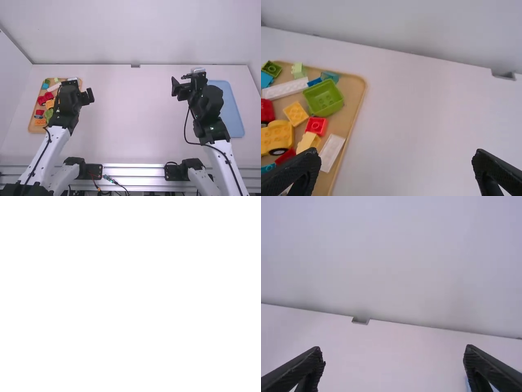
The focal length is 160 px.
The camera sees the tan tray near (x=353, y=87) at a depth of 15 inches.
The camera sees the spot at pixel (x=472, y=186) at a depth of 11 inches.
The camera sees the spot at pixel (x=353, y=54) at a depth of 18 inches.
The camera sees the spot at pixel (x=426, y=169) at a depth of 12 inches.
